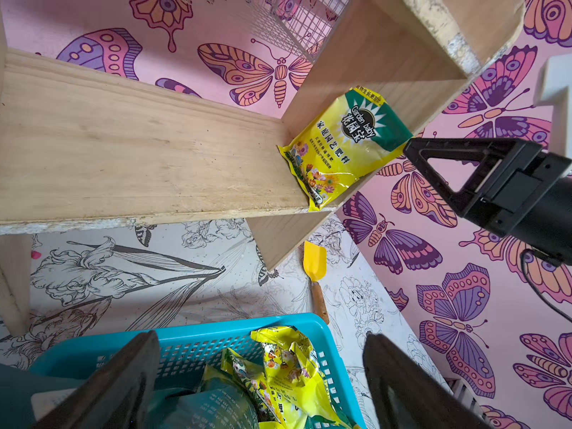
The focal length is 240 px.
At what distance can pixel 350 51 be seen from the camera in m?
0.348

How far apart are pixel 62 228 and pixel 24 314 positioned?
0.566 ft

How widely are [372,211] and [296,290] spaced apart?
0.391 metres

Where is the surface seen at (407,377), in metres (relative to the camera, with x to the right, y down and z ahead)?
(0.035, 0.045, 0.076)

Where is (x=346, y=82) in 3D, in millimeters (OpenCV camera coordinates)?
(86, -178, 355)

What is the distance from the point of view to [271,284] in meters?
0.495

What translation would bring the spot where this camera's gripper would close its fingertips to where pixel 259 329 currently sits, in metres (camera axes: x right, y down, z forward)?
(-0.026, 0.087, 0.209)

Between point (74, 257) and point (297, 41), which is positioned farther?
point (297, 41)

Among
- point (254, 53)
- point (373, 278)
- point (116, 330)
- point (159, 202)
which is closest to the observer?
point (159, 202)

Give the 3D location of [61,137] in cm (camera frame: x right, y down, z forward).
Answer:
(-18.8, -6.1, 18.2)

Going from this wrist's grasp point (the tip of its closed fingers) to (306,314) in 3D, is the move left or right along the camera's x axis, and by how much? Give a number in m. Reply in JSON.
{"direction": "right", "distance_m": 0.039}

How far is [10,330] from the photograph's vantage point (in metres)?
0.233

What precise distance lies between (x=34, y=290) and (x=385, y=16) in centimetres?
54.6

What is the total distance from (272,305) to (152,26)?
0.492m

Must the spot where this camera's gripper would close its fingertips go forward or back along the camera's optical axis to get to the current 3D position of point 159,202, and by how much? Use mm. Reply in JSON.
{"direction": "forward", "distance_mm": 107}

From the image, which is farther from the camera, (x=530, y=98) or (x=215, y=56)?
(x=530, y=98)

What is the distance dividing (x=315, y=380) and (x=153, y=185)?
10.17 inches

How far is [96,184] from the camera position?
7.01 inches

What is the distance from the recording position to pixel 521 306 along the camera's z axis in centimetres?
57.9

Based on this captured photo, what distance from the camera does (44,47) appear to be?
0.303 meters

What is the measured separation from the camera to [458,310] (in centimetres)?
65.4

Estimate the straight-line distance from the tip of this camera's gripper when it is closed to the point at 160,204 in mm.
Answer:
158

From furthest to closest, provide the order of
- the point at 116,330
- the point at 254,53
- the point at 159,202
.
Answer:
the point at 254,53, the point at 116,330, the point at 159,202

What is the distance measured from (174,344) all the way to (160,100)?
0.265 m

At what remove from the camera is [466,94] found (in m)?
0.603

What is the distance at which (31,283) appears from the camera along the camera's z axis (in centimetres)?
27.7
